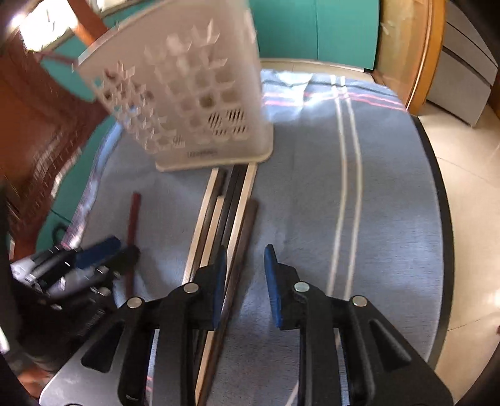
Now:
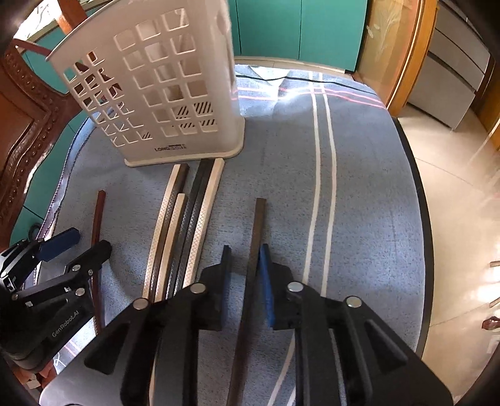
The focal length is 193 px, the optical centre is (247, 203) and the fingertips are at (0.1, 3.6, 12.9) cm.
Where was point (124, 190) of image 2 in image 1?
[157, 194]
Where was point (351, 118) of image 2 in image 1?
[373, 123]
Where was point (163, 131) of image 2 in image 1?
[195, 136]
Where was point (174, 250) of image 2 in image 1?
[211, 253]
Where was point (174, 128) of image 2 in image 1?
[206, 134]
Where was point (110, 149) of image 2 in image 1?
[141, 154]
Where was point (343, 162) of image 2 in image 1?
[367, 166]
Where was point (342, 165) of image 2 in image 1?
[366, 169]
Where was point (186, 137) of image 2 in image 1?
[218, 142]
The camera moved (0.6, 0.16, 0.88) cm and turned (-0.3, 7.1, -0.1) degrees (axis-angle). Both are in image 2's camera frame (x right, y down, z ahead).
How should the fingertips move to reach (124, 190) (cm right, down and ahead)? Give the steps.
In image 1: (157, 194)
Lens distortion: too large to triangulate
Depth ≈ 17.0 cm
Right of the camera ≈ -12.7 cm
Down from the camera ≈ -1.4 cm
From the fingertips = (right, down, depth) - fingertips = (-12.7, -1.4, 17.0) - (0.1, 3.6, 12.9) = (-12.8, -5.0, 4.1) cm
Between the fingers? no
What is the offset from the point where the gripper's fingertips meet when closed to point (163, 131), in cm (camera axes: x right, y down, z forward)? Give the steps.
In image 1: (195, 136)
Lens distortion: too large to triangulate
Depth ≈ 14.6 cm
Right of the camera ≈ -7.2 cm
Down from the camera ≈ -6.2 cm
From the fingertips = (right, down, depth) - fingertips = (-7.2, -6.2, 14.6) - (0.1, 3.6, 12.9) = (-7.3, -9.8, 1.7) cm
Between the fingers? no
